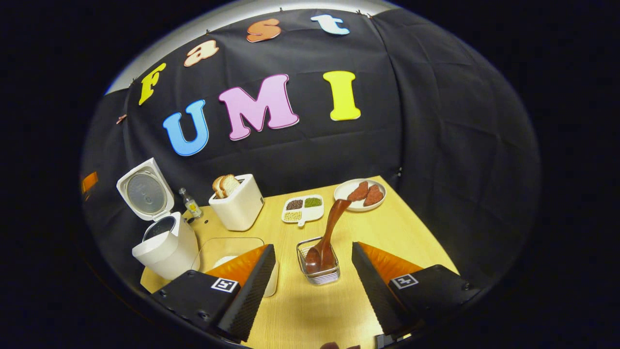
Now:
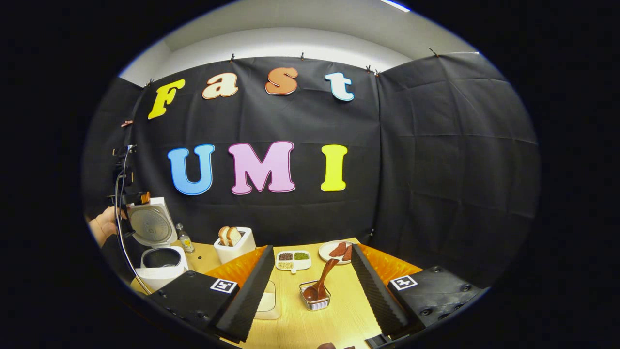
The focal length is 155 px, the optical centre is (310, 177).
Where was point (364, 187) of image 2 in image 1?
[384, 115]
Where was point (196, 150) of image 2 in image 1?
[188, 109]
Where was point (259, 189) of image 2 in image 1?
[259, 128]
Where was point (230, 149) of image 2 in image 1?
[221, 97]
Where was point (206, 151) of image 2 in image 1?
[197, 107]
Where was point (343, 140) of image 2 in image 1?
[348, 67]
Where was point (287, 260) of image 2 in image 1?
[296, 208]
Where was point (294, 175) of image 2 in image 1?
[296, 106]
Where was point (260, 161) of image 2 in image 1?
[254, 99]
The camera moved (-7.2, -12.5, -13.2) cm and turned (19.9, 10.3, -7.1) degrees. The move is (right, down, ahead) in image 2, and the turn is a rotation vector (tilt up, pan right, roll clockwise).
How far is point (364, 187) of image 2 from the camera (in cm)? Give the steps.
Match in image 1: (384, 115)
Lens distortion: too large to triangulate
Depth ≈ 96.3 cm
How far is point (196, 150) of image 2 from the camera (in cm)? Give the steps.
Match in image 1: (188, 109)
Lens distortion: too large to triangulate
Depth ≈ 69.5 cm
